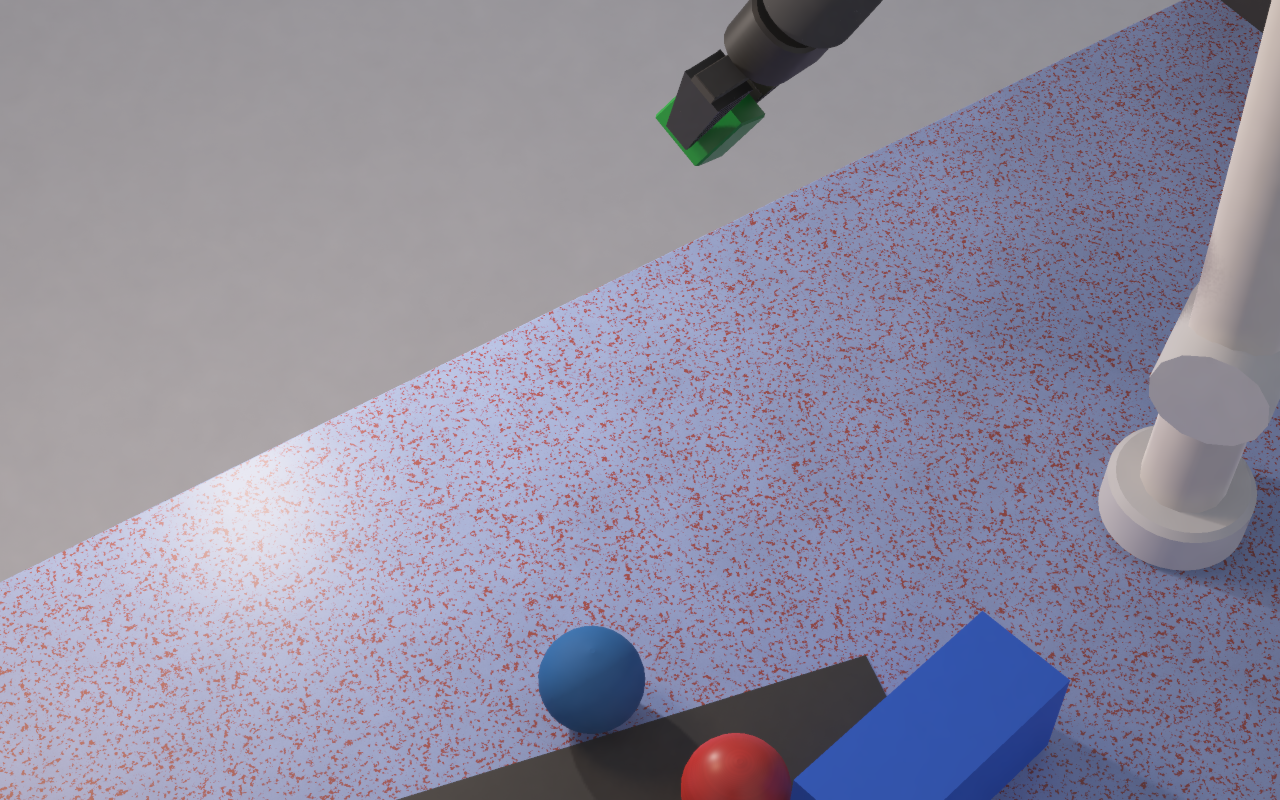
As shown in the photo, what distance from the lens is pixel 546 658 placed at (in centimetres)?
113.1

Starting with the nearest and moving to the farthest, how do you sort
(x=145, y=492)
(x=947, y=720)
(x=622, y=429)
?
(x=947, y=720), (x=622, y=429), (x=145, y=492)

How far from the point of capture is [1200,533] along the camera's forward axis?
1206 millimetres

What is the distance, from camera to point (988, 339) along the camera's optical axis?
1.34 metres

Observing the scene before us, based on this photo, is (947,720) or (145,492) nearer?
(947,720)

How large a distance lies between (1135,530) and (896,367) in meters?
0.19

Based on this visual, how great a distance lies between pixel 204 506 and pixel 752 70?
0.41 metres

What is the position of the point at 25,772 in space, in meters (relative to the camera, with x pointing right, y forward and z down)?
(-0.322, 1.129, 0.195)

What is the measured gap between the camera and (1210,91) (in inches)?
58.60

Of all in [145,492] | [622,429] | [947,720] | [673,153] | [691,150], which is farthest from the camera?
[673,153]

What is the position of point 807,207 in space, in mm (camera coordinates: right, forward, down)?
(109, 1406, -126)

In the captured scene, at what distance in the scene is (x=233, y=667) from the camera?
1.17m

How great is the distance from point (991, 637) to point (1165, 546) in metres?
0.15

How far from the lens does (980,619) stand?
1.13 meters

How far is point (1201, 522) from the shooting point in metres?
1.21

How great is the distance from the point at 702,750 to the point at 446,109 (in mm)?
1355

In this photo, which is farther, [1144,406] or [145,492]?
[145,492]

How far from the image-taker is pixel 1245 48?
1.52 m

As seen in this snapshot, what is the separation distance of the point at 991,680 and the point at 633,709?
18.6cm

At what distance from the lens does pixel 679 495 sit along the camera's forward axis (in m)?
1.25

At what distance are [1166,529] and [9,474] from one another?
119.0 cm

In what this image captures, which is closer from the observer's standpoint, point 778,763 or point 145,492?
point 778,763

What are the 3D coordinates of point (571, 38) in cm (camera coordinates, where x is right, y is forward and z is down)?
(-7.7, 241.2, -40.5)
